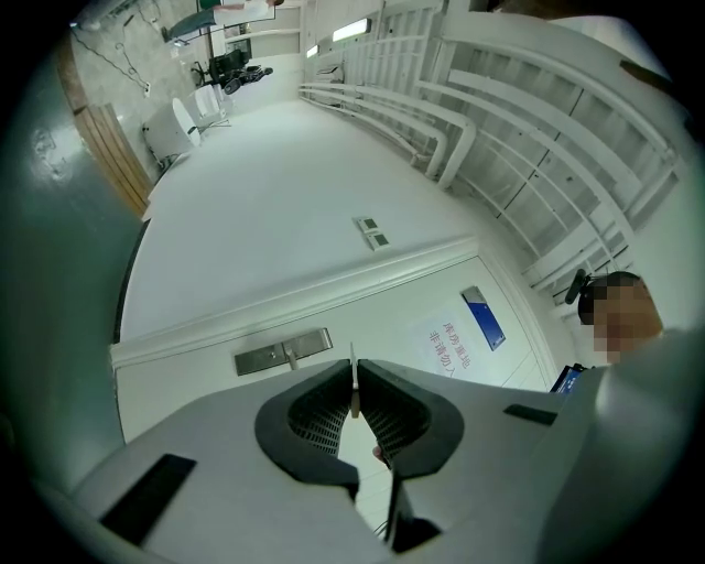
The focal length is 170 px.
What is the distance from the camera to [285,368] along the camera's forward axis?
0.470 m

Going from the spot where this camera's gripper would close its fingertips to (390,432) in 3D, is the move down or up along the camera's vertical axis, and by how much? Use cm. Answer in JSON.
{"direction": "down", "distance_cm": 2.6}

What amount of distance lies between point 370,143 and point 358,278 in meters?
1.557

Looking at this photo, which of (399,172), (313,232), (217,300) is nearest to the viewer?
(217,300)

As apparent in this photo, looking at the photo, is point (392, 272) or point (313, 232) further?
point (313, 232)

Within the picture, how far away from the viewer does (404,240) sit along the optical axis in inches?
29.52

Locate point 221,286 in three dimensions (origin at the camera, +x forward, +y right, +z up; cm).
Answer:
(56.0, -50.8, -3.1)

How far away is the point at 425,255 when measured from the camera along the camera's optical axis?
69.6 centimetres

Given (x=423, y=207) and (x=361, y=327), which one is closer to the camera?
(x=361, y=327)

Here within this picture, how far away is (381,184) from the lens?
3.218 ft

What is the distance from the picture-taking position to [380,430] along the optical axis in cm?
7.5

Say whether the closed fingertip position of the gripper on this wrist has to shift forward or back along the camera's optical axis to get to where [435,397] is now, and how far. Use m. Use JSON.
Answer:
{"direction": "back", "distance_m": 0.054}

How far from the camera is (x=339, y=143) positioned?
1314 millimetres

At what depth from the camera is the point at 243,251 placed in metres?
0.649

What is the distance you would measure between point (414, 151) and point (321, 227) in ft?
3.549

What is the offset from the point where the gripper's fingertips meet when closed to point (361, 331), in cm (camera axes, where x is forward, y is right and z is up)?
(43.7, 2.9, -12.2)

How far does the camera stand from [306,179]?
3.125ft

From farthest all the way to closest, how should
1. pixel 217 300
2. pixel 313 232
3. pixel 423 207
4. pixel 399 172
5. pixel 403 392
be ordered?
pixel 399 172
pixel 423 207
pixel 313 232
pixel 217 300
pixel 403 392

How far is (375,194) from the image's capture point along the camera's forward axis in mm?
914

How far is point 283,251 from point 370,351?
1.694ft

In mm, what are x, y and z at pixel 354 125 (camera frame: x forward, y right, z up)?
(1740, 42, 2050)

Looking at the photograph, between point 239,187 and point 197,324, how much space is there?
88.5 centimetres

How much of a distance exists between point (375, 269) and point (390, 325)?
0.218 metres

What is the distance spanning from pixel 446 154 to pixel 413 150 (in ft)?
0.941

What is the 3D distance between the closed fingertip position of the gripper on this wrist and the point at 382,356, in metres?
0.456

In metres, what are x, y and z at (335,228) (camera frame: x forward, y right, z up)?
(0.750, -0.072, 0.235)

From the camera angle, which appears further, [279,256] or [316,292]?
[279,256]
